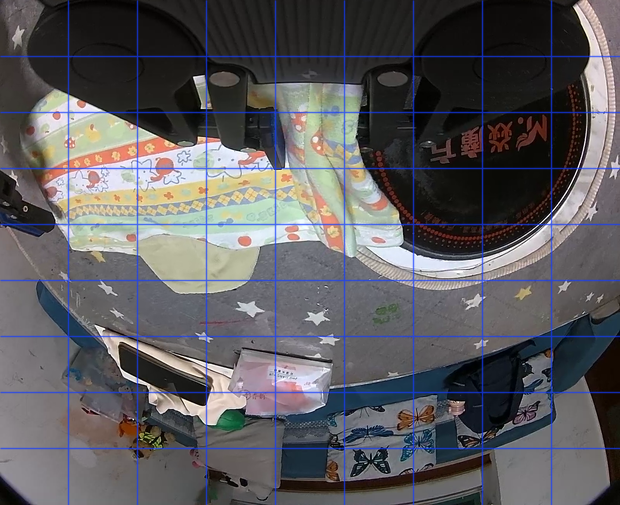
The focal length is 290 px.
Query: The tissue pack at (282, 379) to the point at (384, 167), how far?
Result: Approximately 0.277m.
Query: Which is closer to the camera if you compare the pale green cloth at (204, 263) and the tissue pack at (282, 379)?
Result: The pale green cloth.
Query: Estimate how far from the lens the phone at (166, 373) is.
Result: Approximately 0.370m.
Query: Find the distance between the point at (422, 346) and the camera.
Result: Approximately 0.328m.
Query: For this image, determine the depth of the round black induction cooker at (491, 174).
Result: Approximately 0.193m.
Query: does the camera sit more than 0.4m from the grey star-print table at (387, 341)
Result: No.
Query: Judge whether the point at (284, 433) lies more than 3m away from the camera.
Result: No.
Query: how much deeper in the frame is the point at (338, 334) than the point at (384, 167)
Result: Approximately 0.113m.
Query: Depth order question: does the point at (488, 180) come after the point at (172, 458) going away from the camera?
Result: No.
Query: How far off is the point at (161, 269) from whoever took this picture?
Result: Approximately 0.240m.
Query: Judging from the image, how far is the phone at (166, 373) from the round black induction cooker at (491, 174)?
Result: Approximately 0.489m.
